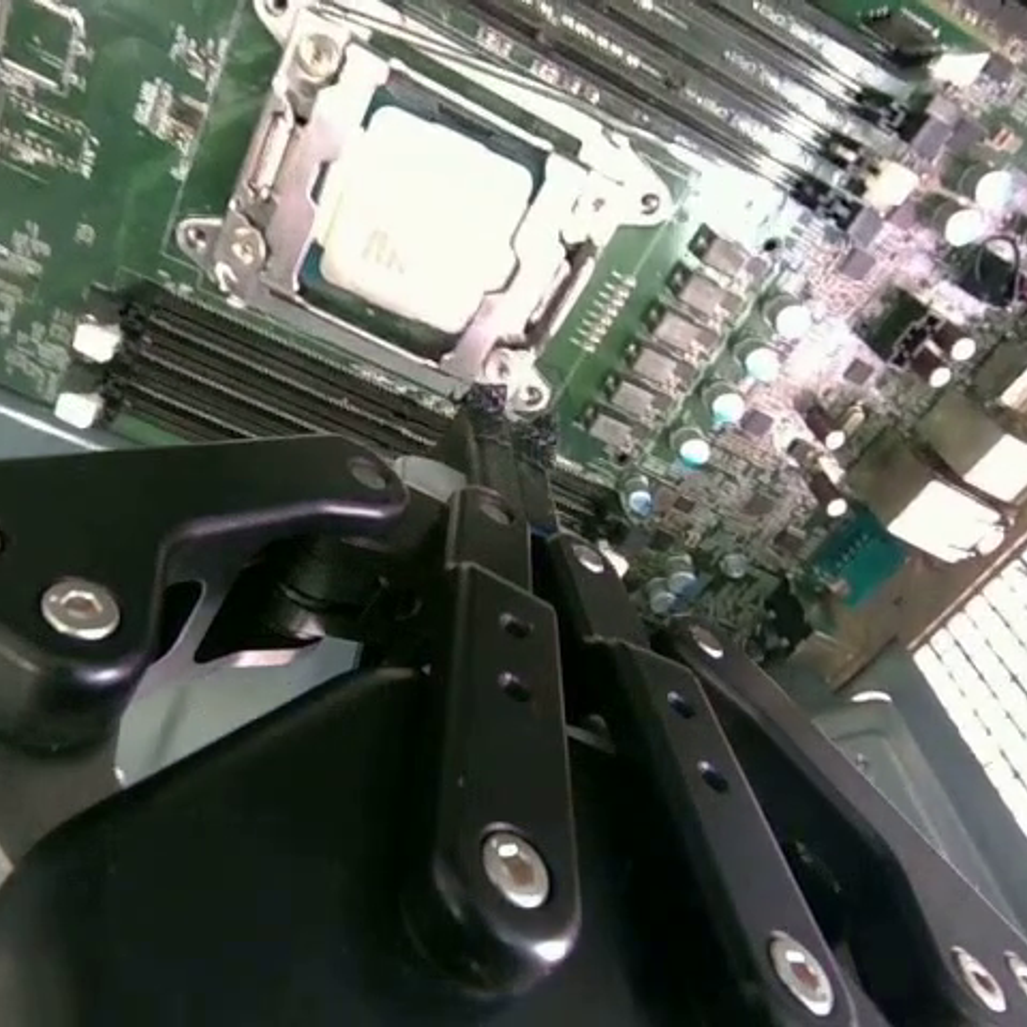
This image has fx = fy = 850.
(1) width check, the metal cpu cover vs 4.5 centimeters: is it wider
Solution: yes
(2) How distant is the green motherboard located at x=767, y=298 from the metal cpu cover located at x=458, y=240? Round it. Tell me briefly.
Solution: About 8 centimeters apart.
